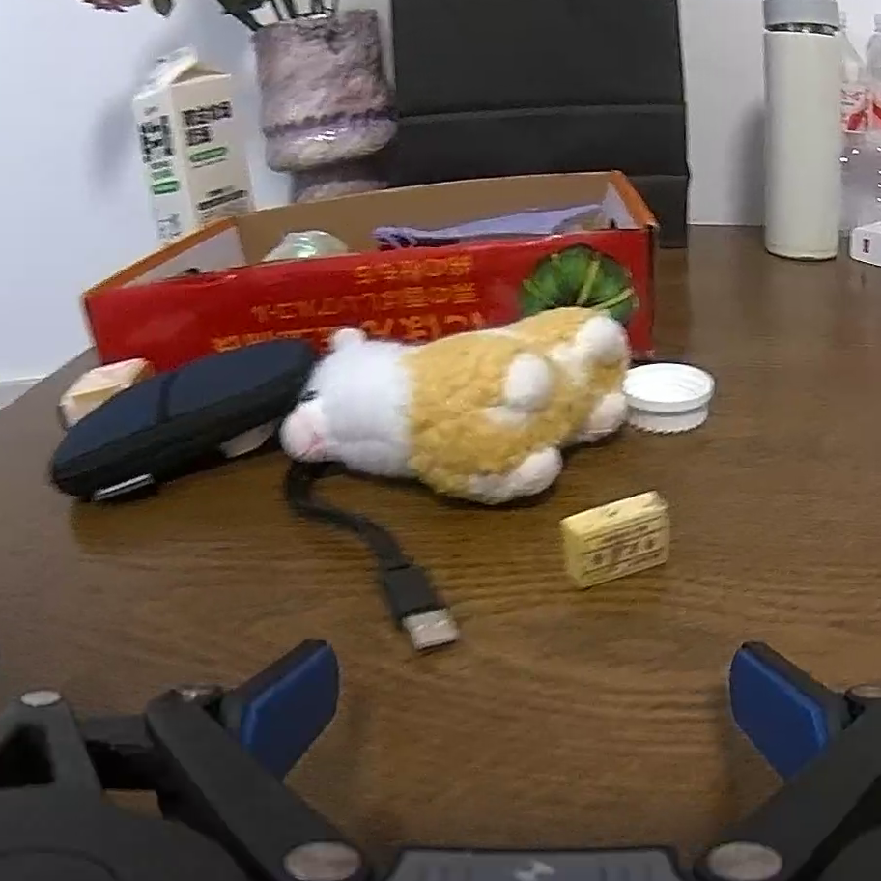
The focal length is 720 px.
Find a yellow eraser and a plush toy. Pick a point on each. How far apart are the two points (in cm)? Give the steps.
Yellow eraser: pixel (611, 541), depth ≈ 21.1 cm
Plush toy: pixel (477, 414), depth ≈ 23.1 cm
Gap across the image ≈ 5.7 cm
Depth gap = 23.1 − 21.1 = 2.0 cm
Distance = √(gap across the image² + depth gap²) = √(5.7² + 2.0²) = 6.0 cm
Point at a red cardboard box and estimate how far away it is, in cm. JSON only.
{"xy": [204, 292], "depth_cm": 34.0}
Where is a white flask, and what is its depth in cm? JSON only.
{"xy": [800, 9], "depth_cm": 42.8}
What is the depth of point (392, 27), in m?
0.516
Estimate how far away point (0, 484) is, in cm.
30.8
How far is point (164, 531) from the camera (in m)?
0.260
